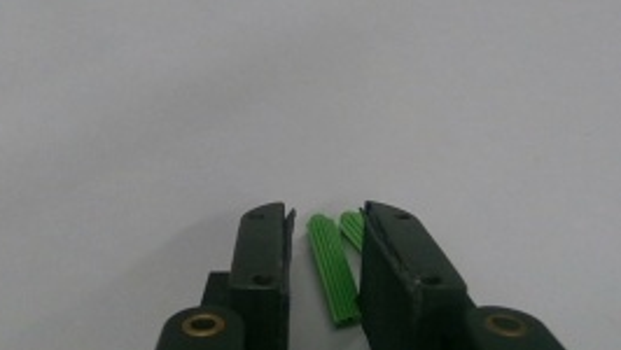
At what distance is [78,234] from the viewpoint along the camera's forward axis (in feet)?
0.37

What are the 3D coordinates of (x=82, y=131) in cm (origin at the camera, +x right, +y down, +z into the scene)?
(-5.9, -1.1, 12.8)

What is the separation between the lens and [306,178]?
0.423 feet

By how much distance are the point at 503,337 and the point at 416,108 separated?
0.09m

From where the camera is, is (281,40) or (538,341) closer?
(538,341)

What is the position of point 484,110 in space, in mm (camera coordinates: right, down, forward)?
(49, -18, 148)

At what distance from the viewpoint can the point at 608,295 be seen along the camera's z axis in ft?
0.40

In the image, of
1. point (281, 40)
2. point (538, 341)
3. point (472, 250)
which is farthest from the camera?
point (281, 40)

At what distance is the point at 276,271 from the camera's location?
77 millimetres

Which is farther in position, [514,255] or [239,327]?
[514,255]

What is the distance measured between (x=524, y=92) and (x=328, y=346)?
0.315 feet

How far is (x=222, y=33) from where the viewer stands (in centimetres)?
15.2

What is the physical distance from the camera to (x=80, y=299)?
105 millimetres

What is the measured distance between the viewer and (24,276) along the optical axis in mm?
106

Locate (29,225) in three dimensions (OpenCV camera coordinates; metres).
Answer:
(-0.065, 0.012, 0.112)

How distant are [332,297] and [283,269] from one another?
0.03 meters

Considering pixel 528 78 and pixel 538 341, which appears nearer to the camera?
pixel 538 341

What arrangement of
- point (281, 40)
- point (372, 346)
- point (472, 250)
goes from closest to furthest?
point (372, 346)
point (472, 250)
point (281, 40)

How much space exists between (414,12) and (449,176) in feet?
0.20

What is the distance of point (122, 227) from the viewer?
0.12 metres

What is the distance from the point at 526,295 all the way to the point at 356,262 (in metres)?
0.04

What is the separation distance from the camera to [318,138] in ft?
0.45

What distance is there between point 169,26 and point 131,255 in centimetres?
7.3
